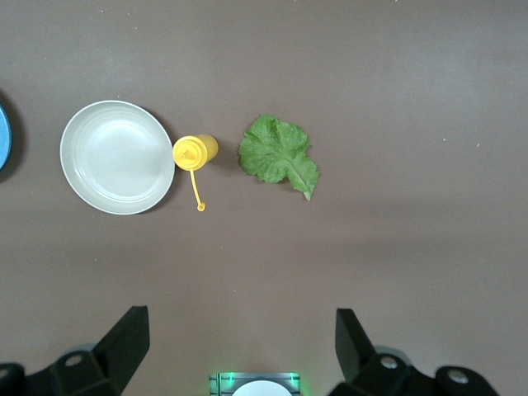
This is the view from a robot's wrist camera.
(1) What would the coordinates of the leaf be in the camera's reference frame (x forward, y right, z down), in centimeters?
Solution: (56.1, 1.5, -9.6)
(2) What is the 3D position of the yellow bottle relative to the camera, given as x, y, z in centimeters with axes x forward, y right, z down?
Solution: (42.3, -9.6, -6.2)
